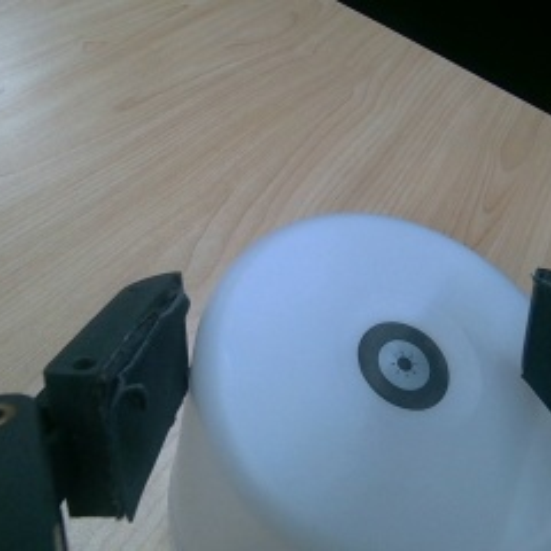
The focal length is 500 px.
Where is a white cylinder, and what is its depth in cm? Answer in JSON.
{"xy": [375, 441], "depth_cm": 8.9}
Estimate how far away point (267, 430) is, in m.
0.085
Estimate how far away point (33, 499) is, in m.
0.051
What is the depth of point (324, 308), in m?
0.103
